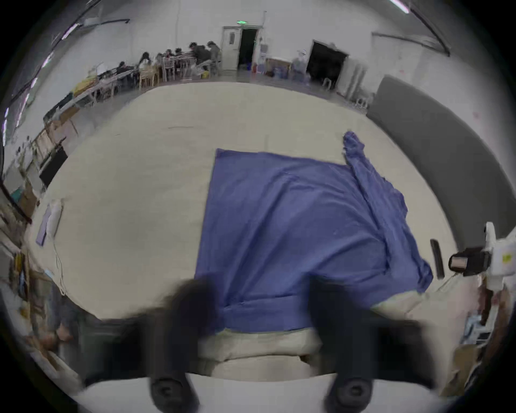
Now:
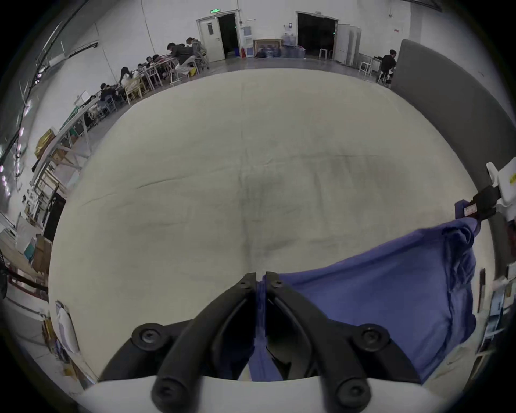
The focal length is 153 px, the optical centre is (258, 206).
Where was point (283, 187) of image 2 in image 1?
[248, 136]
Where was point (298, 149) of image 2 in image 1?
[263, 125]
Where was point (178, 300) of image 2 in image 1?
[177, 168]
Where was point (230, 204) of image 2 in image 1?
[219, 137]
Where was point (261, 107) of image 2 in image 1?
[250, 105]
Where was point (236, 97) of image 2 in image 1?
[236, 98]
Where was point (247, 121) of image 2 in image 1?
[239, 110]
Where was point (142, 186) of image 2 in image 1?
[167, 128]
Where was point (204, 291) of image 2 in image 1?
[194, 164]
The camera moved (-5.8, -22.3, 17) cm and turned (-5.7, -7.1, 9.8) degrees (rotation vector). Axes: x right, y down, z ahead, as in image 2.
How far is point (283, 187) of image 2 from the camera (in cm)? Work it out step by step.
Match in image 1: (248, 136)
Lens distortion: too large to triangulate
Depth ≈ 24.2 cm
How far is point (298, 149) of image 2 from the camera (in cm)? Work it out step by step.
Match in image 1: (263, 125)
Lens distortion: too large to triangulate
Depth ≈ 28.3 cm
